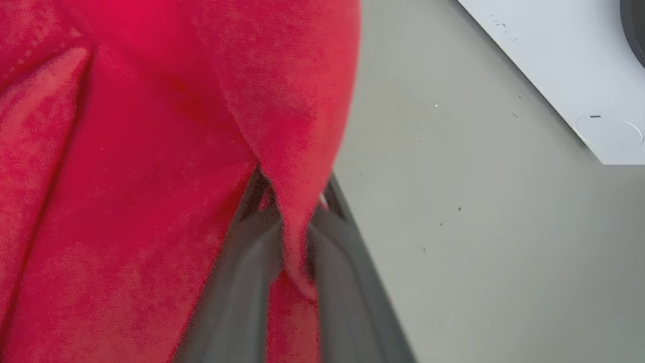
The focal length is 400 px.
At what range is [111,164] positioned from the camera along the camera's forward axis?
13.3 cm

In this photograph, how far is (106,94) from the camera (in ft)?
0.437

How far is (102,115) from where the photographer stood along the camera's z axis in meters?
0.134

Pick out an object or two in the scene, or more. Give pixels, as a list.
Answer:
- white washing machine (551,34)
- grey floor (502,270)
- red garment (13,133)

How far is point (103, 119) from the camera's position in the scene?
0.439 ft
